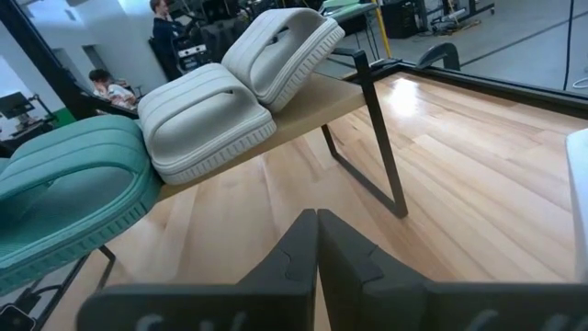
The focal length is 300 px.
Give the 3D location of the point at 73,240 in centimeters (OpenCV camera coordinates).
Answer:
(-13.6, 4.6, 18.5)

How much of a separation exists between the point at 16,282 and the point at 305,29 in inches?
10.79

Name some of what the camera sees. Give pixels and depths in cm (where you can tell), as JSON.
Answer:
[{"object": "light wood board", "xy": [303, 119], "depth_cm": 25.7}, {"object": "person", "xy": [165, 27]}]

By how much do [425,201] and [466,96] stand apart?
0.275 metres

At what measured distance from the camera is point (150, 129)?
229 mm

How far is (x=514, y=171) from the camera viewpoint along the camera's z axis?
317mm

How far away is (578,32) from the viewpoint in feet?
8.050

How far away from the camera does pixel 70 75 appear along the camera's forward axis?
2.076ft

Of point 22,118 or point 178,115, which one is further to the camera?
point 22,118

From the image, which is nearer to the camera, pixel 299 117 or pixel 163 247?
pixel 299 117

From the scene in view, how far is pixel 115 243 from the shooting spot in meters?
0.517

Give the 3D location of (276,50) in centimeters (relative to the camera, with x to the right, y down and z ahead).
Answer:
(-1.4, -10.4, 26.5)

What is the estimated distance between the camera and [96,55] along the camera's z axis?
478.0 centimetres

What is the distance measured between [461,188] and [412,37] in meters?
4.620

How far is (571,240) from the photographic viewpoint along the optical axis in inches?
9.26

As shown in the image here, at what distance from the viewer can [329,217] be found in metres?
0.097

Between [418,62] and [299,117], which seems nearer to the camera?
[299,117]

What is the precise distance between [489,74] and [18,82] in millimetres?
5974
